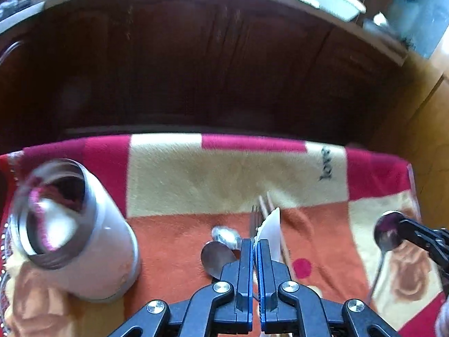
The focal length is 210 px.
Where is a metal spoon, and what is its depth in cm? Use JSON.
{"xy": [216, 254], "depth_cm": 23.2}
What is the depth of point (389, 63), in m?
0.773
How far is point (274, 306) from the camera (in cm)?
7.3
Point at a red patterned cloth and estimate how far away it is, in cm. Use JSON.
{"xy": [174, 186], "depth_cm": 25.2}
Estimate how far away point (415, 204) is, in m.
0.404
